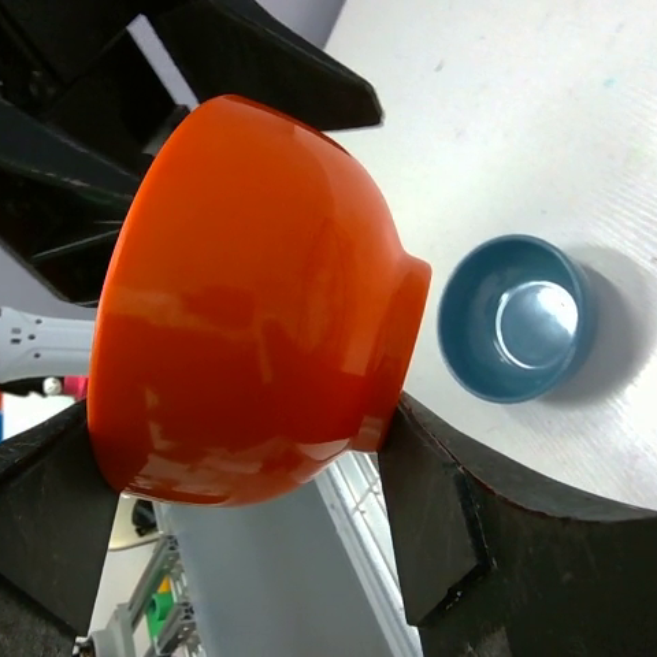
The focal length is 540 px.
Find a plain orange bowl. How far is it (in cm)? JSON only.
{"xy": [263, 301], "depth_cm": 10.5}
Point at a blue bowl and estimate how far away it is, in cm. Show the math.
Location: (518, 308)
Edges: (440, 343), (590, 293)
Span in pixels = sqrt((590 - 440)**2 + (343 - 293)**2) = 158 px
Physical span ~ 11.5 cm
Distance = focal length * physical span / span in pixels = 540 * 11.5 / 158 = 39.3 cm
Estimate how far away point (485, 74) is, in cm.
45.6
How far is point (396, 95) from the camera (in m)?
0.554
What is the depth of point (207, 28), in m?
0.171
